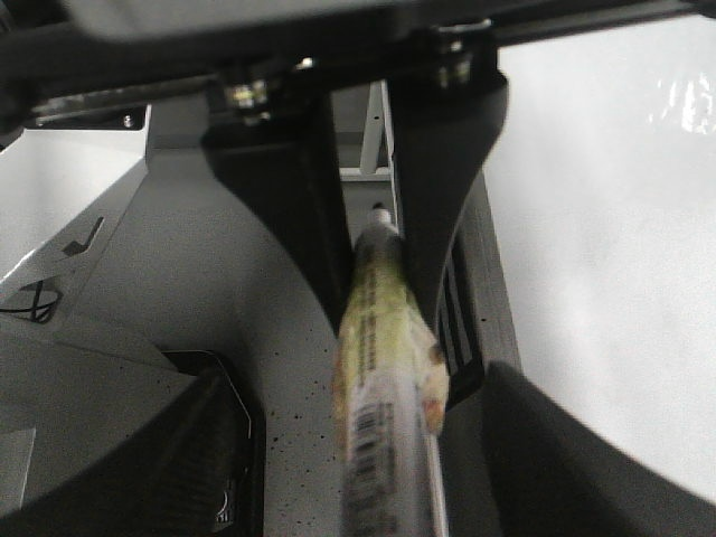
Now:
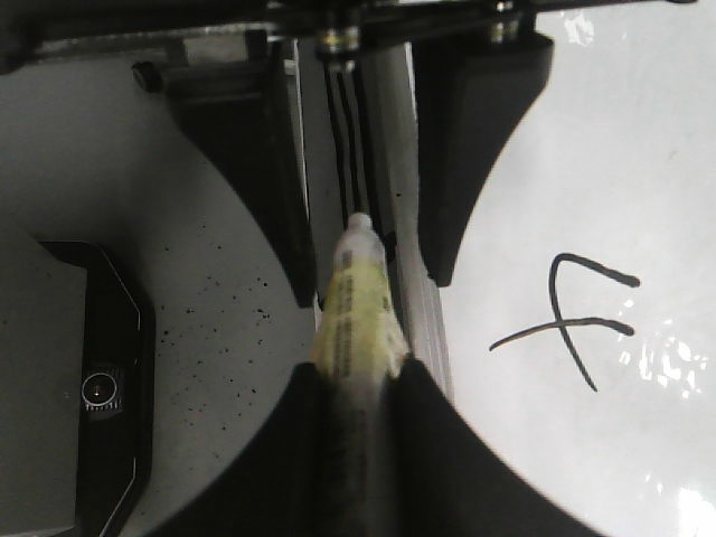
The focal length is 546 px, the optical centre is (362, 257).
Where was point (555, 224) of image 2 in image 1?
[657, 353]
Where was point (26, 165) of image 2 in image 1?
[157, 281]
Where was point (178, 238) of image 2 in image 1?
[287, 343]
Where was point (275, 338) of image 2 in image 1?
hidden
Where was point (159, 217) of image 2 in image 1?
[270, 324]
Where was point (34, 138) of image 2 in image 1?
[165, 257]
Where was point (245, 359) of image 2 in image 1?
hidden
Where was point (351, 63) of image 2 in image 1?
moved
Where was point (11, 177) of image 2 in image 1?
[145, 293]
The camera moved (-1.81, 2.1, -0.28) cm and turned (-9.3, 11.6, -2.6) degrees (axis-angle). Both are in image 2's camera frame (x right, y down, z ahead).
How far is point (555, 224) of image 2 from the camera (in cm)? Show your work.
Same point in image 1: (657, 353)
Lens distortion: small
Corrected for the turn = (657, 353) rotated by (9.3, -11.6, 2.6) degrees = (521, 269)
Shift in y = 269 - 224 = 45 px
Pixels from centre = 269 - 257 = 12 px
Depth = (focal length * move down - pixels from centre * move ahead) / shift = (546 * 2.1 - 12 * (-0.28)) / 45 = (1146.6 - (-3.36)) / 45 = 1149.96 / 45 = 25.6 cm
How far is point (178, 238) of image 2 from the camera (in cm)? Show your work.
Same point in image 1: (287, 343)
Lens distortion: small
Corrected for the turn = (287, 343) rotated by (9.3, -11.6, 2.6) degrees = (169, 249)
Shift in y = 249 - 238 = 11 px
Pixels from centre = 249 - 257 = -8 px
Depth = (focal length * move down - pixels from centre * move ahead) / shift = (546 * 2.1 - (-8) * (-0.28)) / 11 = (1146.6 - 2.24) / 11 = 1144.36 / 11 = 104.0 cm
